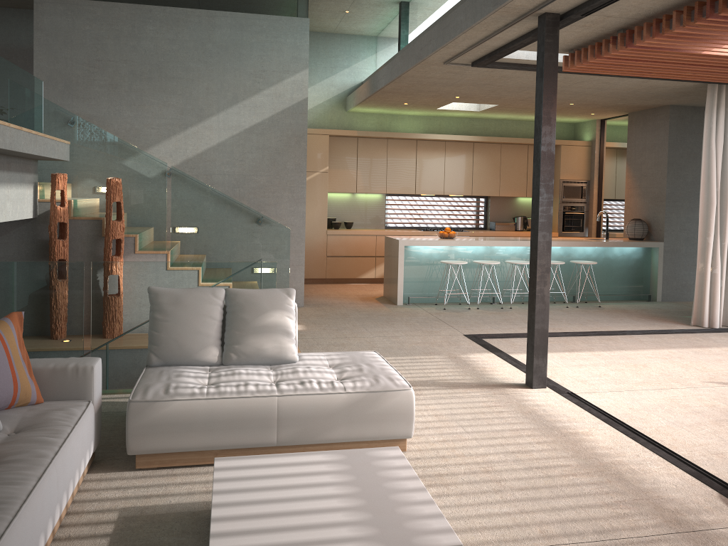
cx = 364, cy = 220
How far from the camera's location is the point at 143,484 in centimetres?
321

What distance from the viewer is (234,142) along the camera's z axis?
8.07 metres

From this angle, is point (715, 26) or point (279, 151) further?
point (279, 151)

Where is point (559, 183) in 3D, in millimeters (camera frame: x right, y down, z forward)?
(3517, -655, 11282)

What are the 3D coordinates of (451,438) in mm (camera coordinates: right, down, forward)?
(544, 1361, 3923)

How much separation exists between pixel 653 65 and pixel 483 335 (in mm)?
3201

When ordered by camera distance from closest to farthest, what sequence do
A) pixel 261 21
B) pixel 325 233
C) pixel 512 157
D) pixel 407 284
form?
pixel 261 21, pixel 407 284, pixel 325 233, pixel 512 157

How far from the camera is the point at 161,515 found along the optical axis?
2.92 meters

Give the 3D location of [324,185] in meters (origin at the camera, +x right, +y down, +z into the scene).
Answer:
(-0.65, -0.58, 10.39)

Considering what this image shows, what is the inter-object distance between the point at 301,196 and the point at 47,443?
5735mm

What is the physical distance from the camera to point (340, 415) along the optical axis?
353 centimetres

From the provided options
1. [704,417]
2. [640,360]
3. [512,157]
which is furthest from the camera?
[512,157]

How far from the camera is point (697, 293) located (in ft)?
25.1

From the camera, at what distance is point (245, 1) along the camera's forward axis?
8.04 meters

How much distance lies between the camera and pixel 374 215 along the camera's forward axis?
1123 cm

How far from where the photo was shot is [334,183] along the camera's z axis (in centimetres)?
1065

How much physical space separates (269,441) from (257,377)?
0.43 metres

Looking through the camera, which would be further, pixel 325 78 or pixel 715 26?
pixel 325 78

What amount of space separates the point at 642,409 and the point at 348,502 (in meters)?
2.94

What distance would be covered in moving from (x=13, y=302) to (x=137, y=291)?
832 millimetres

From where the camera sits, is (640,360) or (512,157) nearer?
(640,360)

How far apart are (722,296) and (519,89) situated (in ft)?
11.7

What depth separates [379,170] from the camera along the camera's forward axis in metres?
10.8
